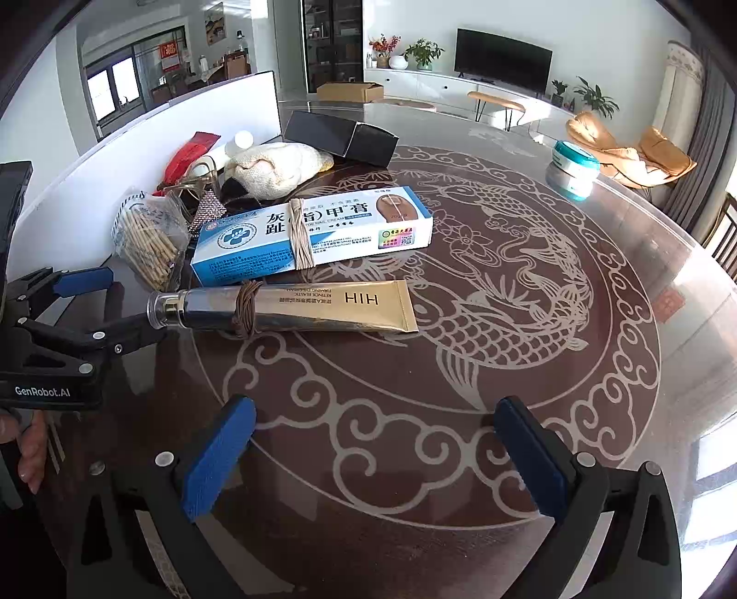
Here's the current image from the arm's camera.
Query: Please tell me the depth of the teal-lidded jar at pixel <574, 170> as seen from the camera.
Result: 0.267 meters
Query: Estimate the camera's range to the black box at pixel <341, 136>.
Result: 0.197 meters
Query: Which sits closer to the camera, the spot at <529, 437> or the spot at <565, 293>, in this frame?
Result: The spot at <529, 437>
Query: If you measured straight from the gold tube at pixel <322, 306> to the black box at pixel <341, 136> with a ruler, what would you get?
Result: 0.157 meters
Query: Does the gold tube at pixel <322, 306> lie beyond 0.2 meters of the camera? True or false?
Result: False
